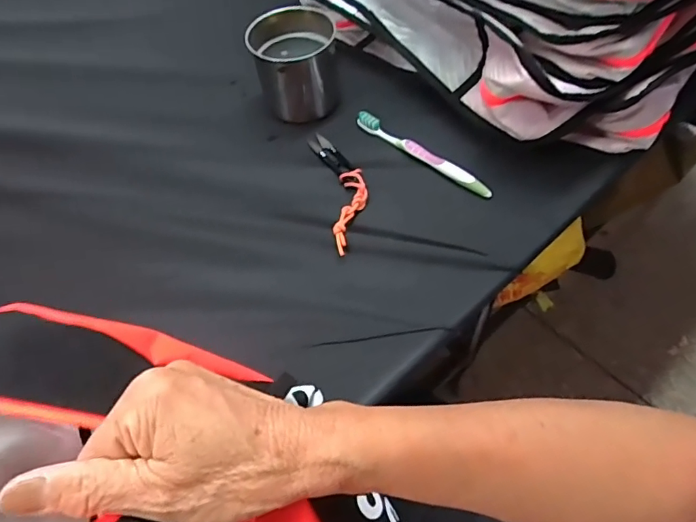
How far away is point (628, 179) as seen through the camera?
107.2 cm

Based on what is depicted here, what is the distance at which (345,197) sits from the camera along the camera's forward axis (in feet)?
1.750

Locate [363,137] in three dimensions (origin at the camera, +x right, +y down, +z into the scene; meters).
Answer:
(0.018, -0.147, 0.588)

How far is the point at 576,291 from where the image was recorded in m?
1.233

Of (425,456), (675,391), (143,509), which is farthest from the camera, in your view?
(675,391)

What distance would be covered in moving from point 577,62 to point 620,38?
0.132ft

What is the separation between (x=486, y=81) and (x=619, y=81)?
129mm

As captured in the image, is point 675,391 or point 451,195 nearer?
point 451,195

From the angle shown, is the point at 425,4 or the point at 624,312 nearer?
the point at 425,4

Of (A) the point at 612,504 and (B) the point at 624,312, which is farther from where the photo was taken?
(B) the point at 624,312

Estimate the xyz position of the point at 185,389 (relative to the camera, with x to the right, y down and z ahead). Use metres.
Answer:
(-0.071, 0.056, 0.217)

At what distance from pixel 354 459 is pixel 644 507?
149mm

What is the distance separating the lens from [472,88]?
1.815 ft

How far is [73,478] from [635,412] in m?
0.268

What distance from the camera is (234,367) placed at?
1.131 ft

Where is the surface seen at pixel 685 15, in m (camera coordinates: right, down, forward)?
(0.340, -0.247, 0.490)

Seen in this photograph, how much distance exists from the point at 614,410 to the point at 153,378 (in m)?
0.230

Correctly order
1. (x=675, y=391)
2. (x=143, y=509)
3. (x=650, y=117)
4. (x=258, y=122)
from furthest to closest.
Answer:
1. (x=675, y=391)
2. (x=258, y=122)
3. (x=650, y=117)
4. (x=143, y=509)

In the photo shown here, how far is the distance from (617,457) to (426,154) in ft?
1.249

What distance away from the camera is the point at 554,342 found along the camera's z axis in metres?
1.186

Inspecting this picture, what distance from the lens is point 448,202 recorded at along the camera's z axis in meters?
0.536

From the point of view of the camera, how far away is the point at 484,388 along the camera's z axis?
1185 millimetres

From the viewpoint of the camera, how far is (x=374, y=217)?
0.555 meters
